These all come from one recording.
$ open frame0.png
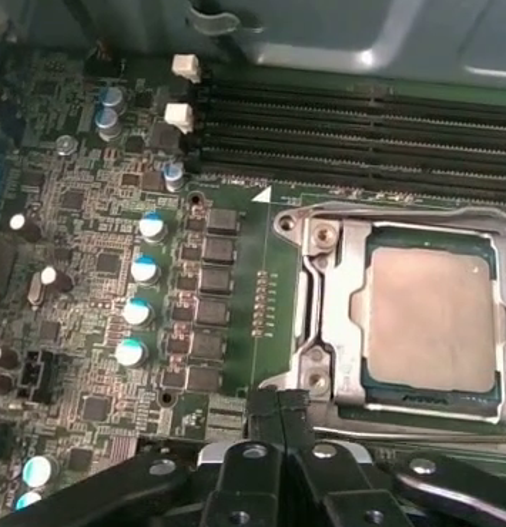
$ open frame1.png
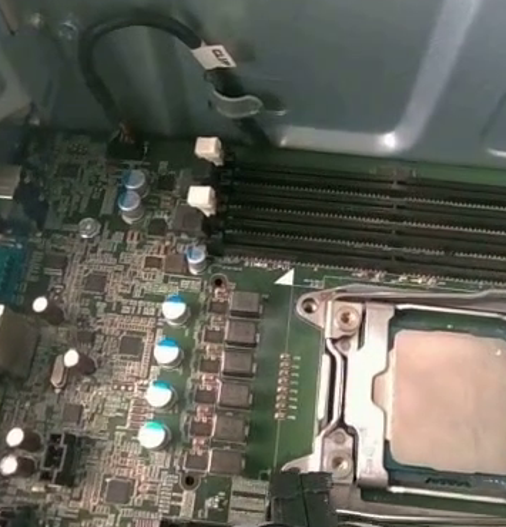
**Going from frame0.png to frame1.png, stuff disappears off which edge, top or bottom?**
Bottom.

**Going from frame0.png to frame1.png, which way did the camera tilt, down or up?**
Up.

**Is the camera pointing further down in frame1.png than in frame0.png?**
No.

